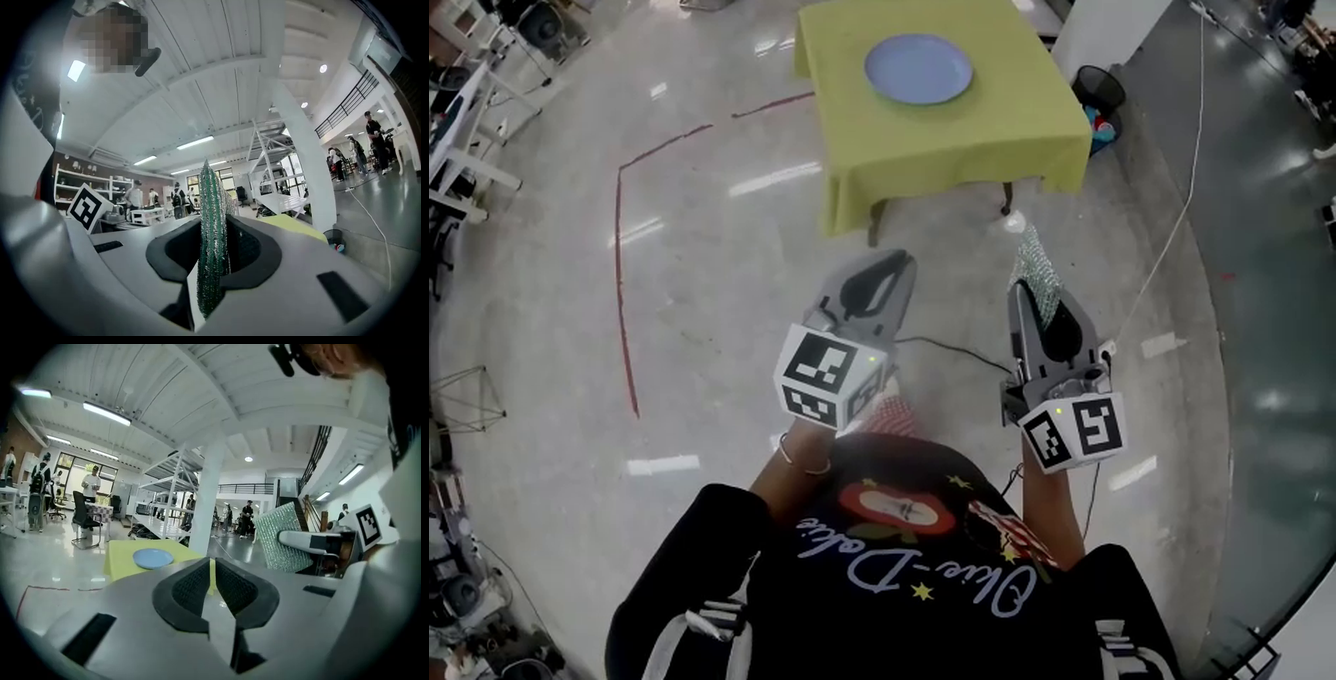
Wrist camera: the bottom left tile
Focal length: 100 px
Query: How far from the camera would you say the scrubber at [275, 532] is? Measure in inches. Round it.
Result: 6 inches.
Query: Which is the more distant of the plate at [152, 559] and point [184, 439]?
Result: Point [184, 439].
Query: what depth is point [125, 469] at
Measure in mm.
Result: 3937 millimetres.
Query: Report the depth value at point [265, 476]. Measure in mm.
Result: 7091 millimetres.
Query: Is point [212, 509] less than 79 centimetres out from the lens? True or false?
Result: False.
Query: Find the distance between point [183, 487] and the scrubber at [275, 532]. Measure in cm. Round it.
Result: 183 centimetres.
